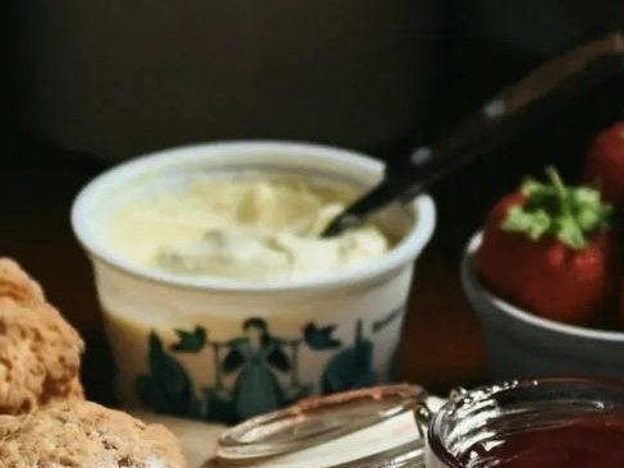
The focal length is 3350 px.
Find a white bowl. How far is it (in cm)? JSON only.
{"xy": [247, 317], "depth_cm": 79.7}
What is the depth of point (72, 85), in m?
0.955
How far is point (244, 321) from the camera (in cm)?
79.7
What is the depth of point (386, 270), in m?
0.802
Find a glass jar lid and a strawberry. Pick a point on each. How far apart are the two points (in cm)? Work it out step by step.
Glass jar lid: pixel (316, 455), depth: about 74.6 cm
Strawberry: pixel (549, 249), depth: about 79.2 cm
Gap across the image: about 6.9 cm
Depth gap = 79.2 - 74.6 = 4.6 cm
Distance = sqrt(gap across the image^2 + depth gap^2) = sqrt(6.9^2 + 4.6^2) = 8.3 cm
